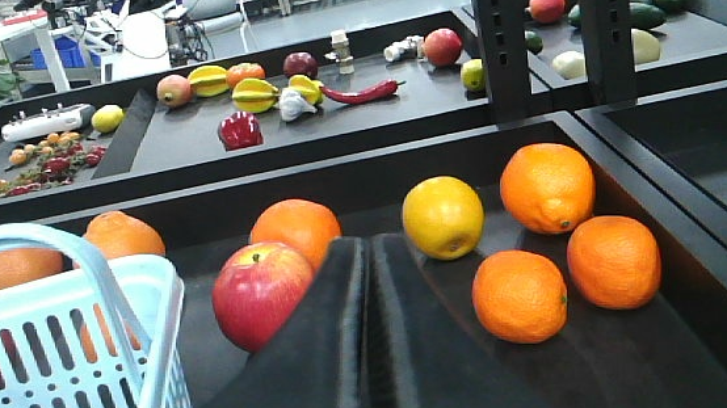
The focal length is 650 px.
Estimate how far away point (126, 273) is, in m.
0.474
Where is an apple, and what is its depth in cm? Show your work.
Position in the image: (264, 280)
Edges: (224, 335), (288, 245)
Apparent span = √((288 - 224)² + (335 - 245)²) = 110 px
Real span ≈ 9.5 cm
Depth = focal length × real span / apparent span = 650 × 9.5 / 110 = 56.1 cm
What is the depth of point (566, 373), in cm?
50.1
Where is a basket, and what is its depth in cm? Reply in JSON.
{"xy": [42, 399], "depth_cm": 48.7}
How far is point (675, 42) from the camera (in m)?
1.224
